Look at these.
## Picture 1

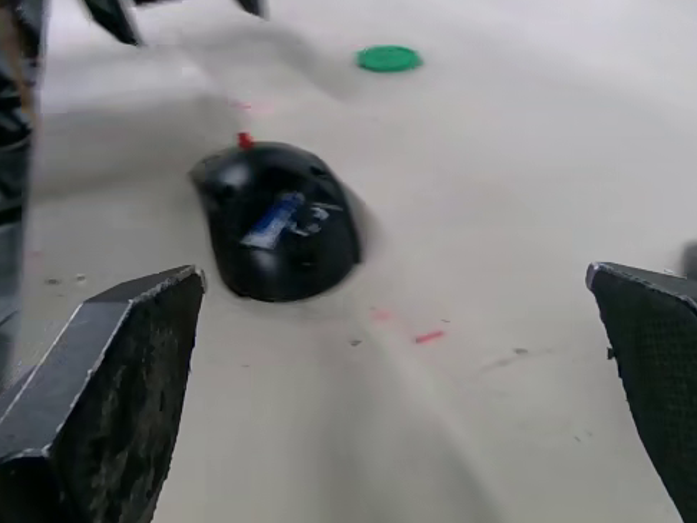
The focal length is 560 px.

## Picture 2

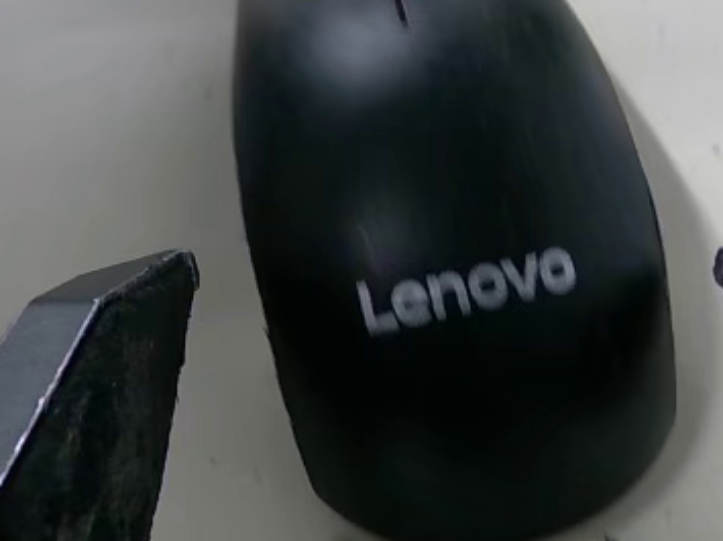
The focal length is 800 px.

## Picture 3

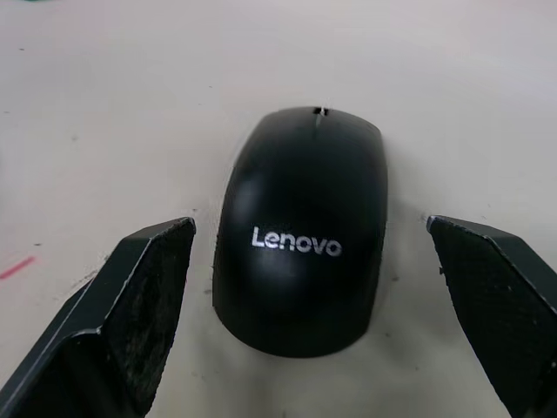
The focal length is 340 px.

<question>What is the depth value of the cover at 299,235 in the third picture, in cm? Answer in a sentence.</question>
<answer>The range from the camera to the cover at 299,235 in the third picture is 10 cm.</answer>
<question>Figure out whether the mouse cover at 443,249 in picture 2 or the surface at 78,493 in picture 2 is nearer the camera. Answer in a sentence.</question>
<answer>Measured from the camera, the closer of the surface at 78,493 in picture 2 and the mouse cover at 443,249 in picture 2 is the surface at 78,493 in picture 2.</answer>
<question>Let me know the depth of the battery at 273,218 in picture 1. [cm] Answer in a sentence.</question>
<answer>The camera sees the battery at 273,218 in picture 1 at a depth of 22 cm.</answer>
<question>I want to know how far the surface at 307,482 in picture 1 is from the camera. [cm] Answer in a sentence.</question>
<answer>In camera coordinates, the surface at 307,482 in picture 1 has a depth of 16 cm.</answer>
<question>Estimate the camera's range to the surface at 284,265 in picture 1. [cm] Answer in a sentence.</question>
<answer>Measured from the camera, the surface at 284,265 in picture 1 is 22 cm away.</answer>
